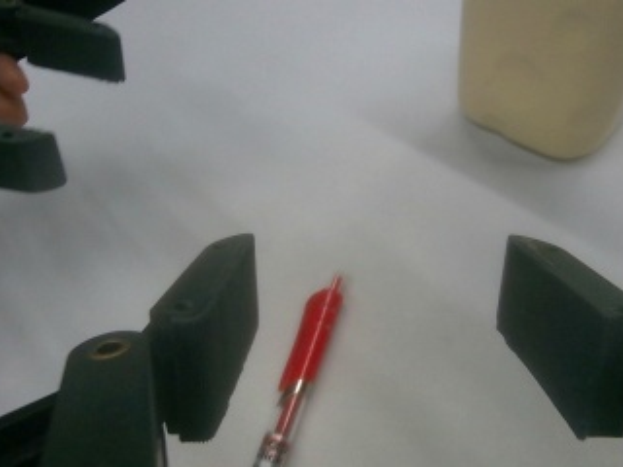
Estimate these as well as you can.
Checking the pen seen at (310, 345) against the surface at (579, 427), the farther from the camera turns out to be the pen seen at (310, 345).
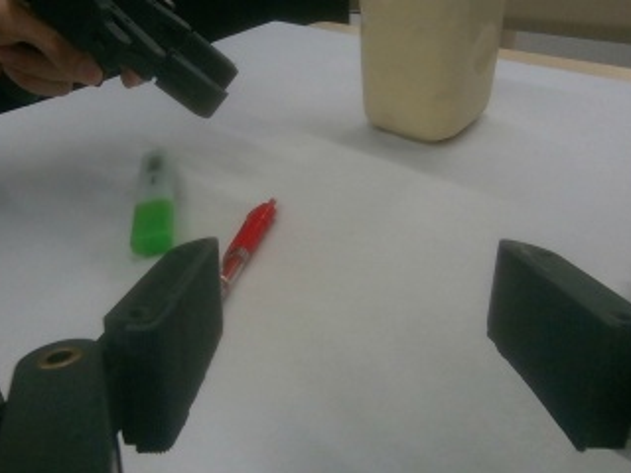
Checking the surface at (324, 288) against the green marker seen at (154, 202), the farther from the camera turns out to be the green marker seen at (154, 202).
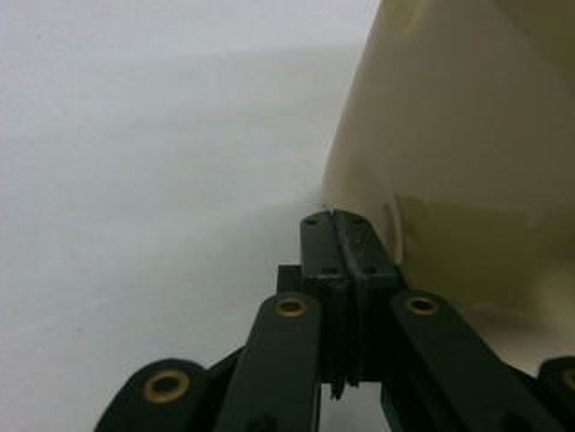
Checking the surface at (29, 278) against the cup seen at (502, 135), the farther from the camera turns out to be the surface at (29, 278).
